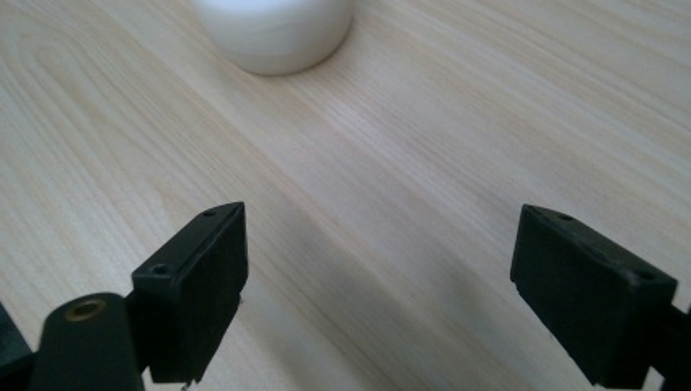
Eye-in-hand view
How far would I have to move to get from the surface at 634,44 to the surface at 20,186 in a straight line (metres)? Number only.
0.267

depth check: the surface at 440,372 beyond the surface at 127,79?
No

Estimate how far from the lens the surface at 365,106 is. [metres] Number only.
0.149

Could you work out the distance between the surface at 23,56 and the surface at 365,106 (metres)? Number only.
0.168

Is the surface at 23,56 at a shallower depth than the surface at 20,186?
No

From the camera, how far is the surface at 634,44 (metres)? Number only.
0.151

